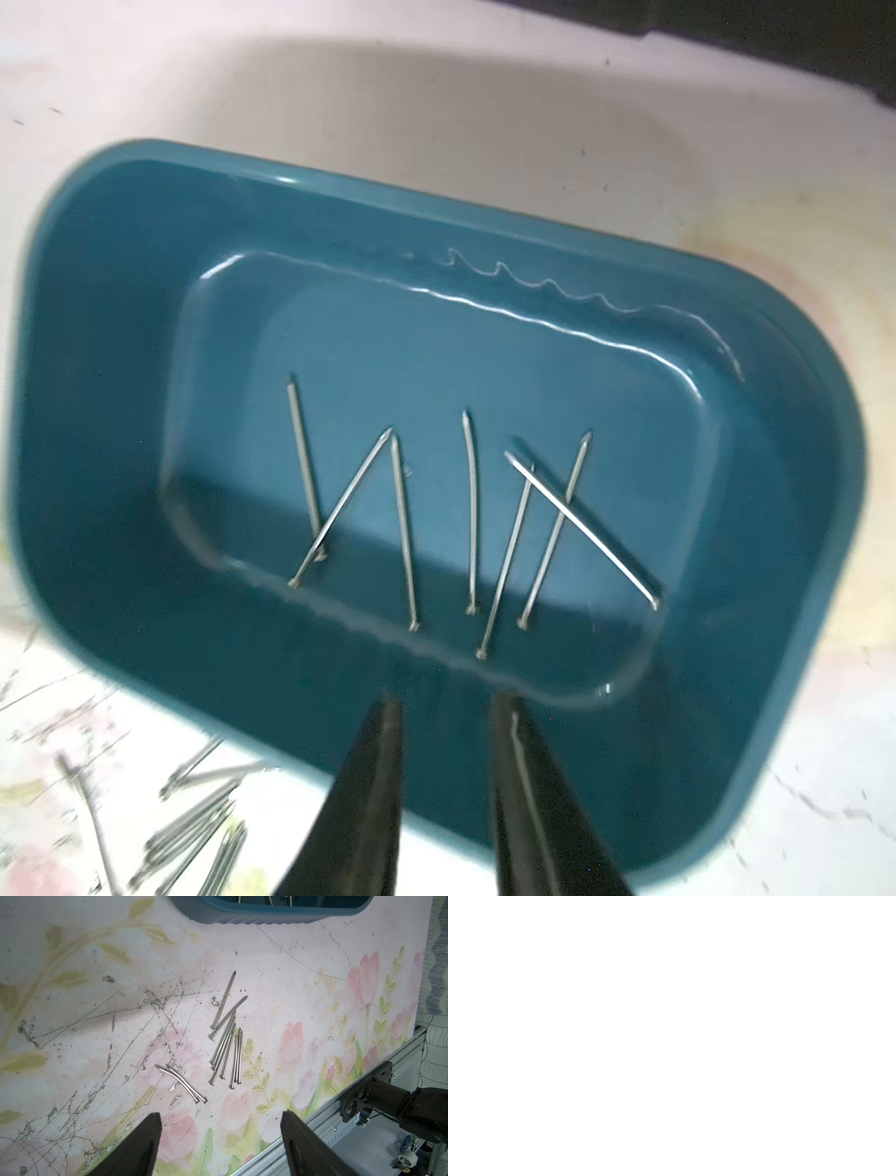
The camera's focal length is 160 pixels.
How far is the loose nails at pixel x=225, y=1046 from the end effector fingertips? 0.124 metres
